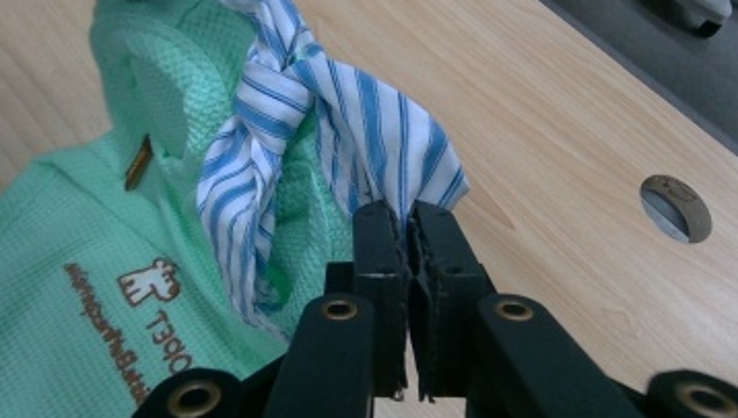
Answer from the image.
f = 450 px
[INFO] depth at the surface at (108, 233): 198 mm
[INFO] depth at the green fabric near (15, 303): 177 mm
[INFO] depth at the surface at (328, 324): 66 mm
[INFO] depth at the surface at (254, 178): 106 mm
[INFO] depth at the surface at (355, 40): 298 mm
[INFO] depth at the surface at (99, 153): 218 mm
